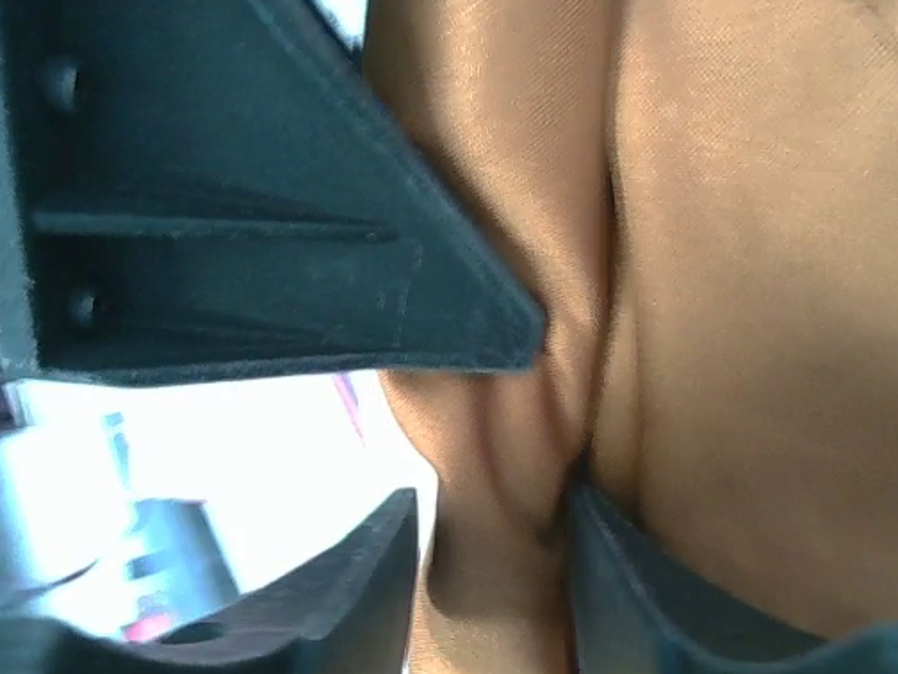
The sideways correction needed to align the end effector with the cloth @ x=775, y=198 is 4.2 centimetres to the right.
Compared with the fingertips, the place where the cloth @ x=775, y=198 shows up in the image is higher.
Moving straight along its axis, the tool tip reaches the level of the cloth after 0.9 centimetres.
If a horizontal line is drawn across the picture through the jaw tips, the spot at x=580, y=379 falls above it.
